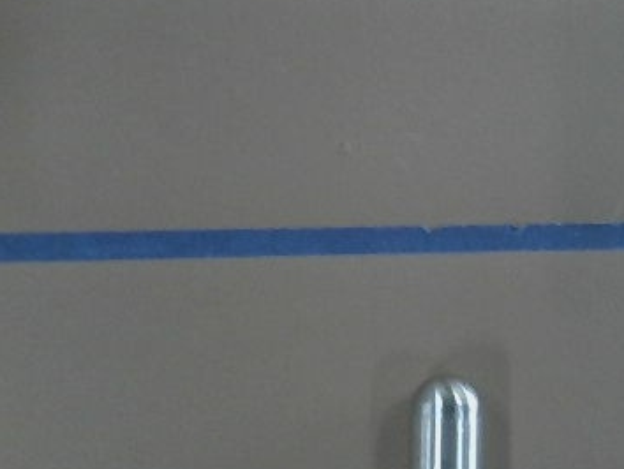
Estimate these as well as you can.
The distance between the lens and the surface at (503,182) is 28.5cm.
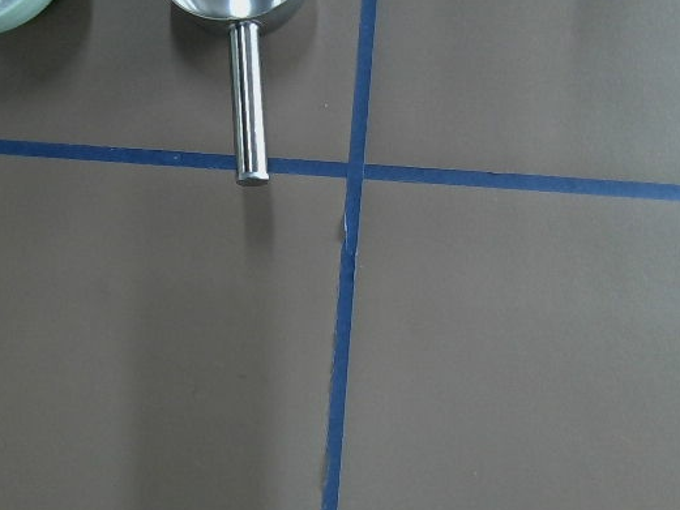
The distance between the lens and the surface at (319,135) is 38.8cm.
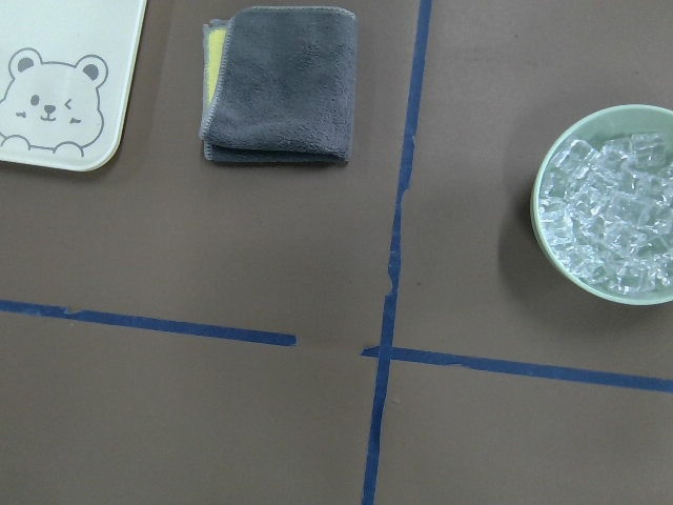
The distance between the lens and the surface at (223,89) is 39.7cm.
